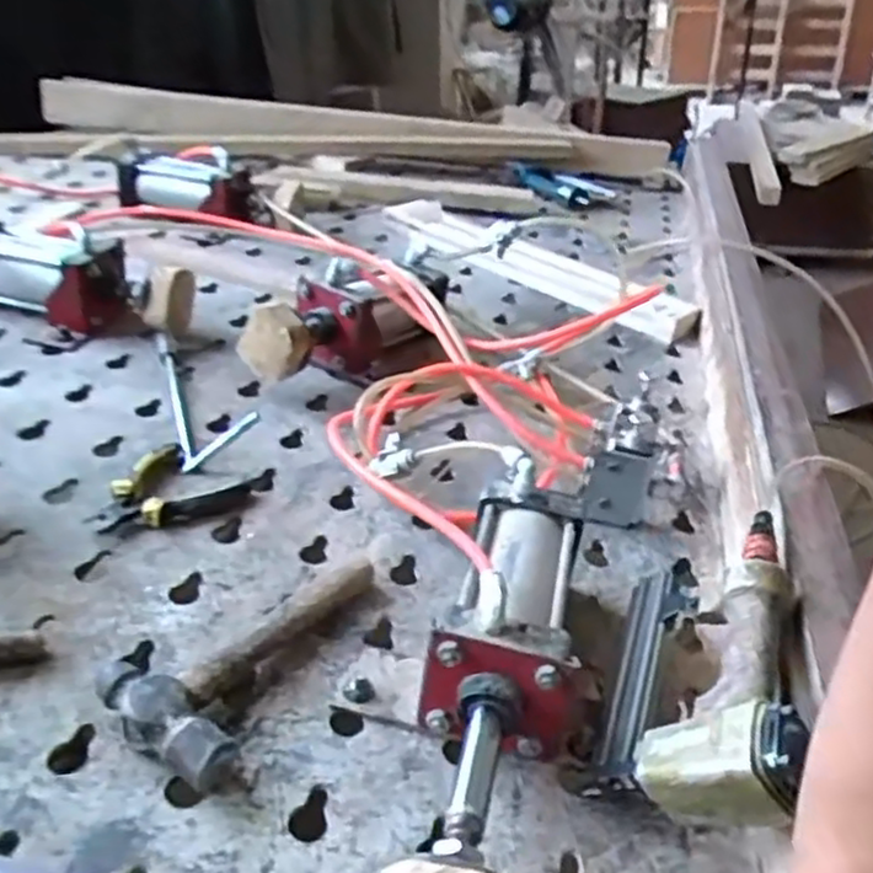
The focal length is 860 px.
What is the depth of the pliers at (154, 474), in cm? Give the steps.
Edges: (118, 503), (257, 479)
Physical size across the line of sight ≈ 14.3 cm
Apparent size = √((257 − 118)² + (503 − 479)²) = 141 px
Depth = focal length × physical size ÷ apparent size = 860 × 14.3 ÷ 141 = 87.2 cm
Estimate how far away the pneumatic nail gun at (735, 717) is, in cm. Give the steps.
Edges: (770, 514), (629, 785)
Physical size across the line of sight ≈ 23.1 cm
Apparent size = √((770 − 629)² + (785 − 514)²) = 305 px
Depth = focal length × physical size ÷ apparent size = 860 × 23.1 ÷ 305 = 65.1 cm
